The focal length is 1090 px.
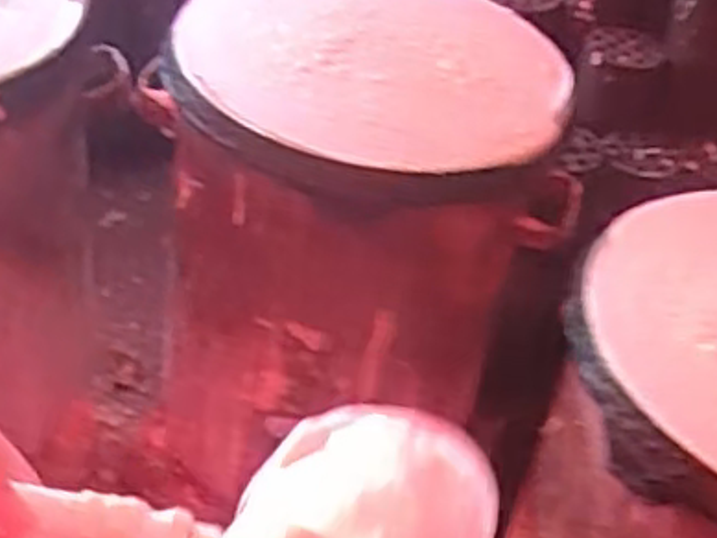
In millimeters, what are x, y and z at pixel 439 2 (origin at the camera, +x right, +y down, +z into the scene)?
(86, -283, 1146)

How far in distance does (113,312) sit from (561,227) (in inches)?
39.34

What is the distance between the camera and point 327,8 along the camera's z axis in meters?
1.083

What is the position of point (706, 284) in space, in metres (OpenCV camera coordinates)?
(0.271, 0.012, 0.847)

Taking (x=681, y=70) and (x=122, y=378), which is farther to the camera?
(x=122, y=378)

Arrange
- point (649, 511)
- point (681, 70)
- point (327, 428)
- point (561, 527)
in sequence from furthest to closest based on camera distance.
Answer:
1. point (681, 70)
2. point (561, 527)
3. point (649, 511)
4. point (327, 428)

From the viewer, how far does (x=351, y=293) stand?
3.211 feet

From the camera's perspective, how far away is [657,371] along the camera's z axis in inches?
30.46

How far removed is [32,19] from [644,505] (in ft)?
2.207

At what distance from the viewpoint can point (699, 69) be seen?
1301 millimetres

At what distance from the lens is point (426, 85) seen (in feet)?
3.255

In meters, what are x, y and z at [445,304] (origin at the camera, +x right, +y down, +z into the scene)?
(0.078, 0.031, 0.974)

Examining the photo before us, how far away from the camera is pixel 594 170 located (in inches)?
52.25

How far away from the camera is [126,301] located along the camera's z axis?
5.987 ft

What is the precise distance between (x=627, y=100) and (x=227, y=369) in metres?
0.599

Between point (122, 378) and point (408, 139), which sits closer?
point (408, 139)

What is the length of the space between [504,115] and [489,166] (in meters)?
0.068

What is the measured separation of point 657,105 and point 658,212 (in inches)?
16.13

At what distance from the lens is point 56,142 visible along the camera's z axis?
1.036 metres

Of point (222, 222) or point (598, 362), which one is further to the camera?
point (222, 222)

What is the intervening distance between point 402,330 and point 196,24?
0.349 meters

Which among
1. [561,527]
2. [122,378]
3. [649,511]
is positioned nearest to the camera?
[649,511]

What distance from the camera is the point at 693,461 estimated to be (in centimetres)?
72.1
